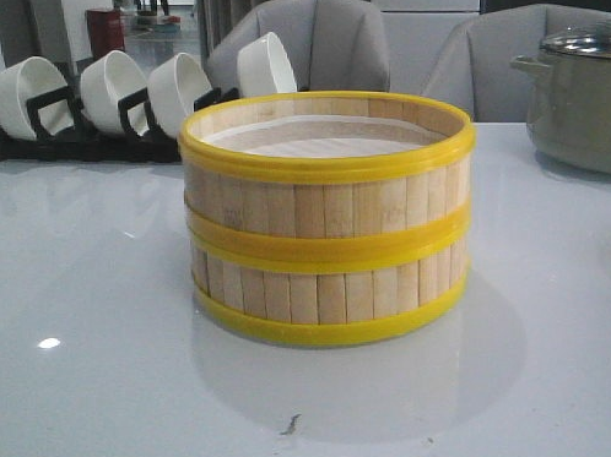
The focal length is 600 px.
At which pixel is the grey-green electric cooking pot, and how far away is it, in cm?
(604, 118), 65.9 cm
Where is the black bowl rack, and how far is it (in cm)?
(58, 134), 84.0 cm
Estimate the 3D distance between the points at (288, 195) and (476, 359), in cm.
16.1
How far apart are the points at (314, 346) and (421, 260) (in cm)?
9.1
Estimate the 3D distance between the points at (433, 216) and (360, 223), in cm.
5.4
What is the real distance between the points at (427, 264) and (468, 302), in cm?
7.0
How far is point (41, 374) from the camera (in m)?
0.38
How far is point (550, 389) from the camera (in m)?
0.37
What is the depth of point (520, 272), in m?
0.50
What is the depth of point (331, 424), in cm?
34.0
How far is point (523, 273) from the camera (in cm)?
50.0
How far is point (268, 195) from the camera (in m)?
0.37
